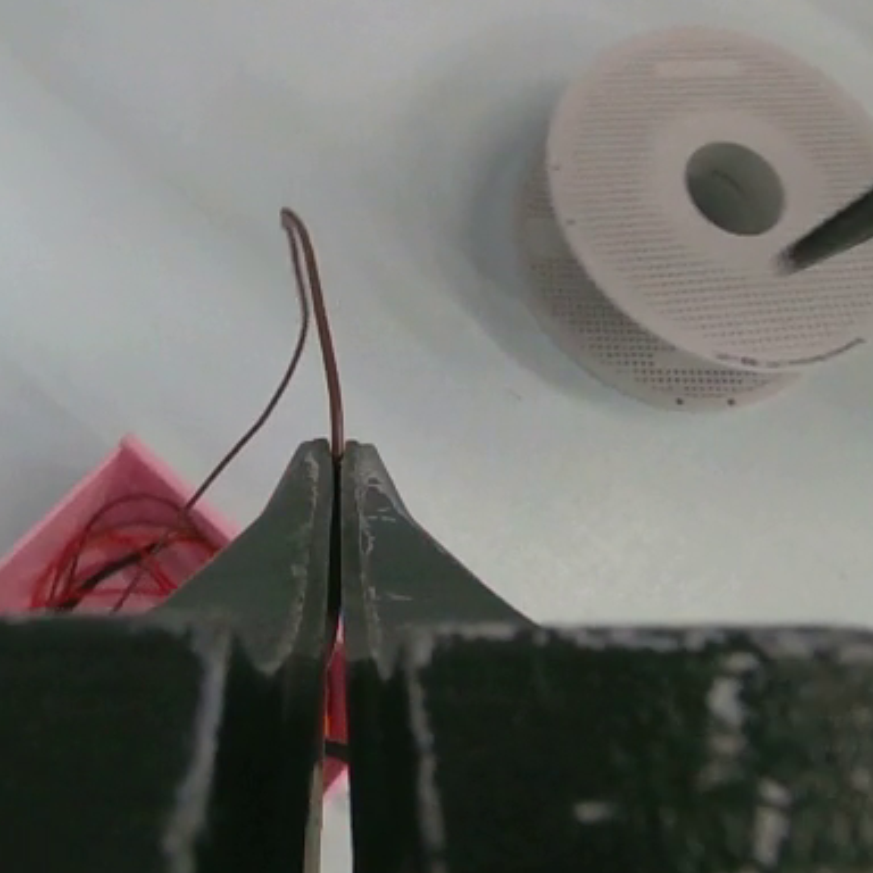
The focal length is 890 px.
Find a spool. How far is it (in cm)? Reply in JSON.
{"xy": [701, 148], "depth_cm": 45.8}
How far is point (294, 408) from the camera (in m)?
0.445
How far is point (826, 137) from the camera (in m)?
0.471
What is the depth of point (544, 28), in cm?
55.7
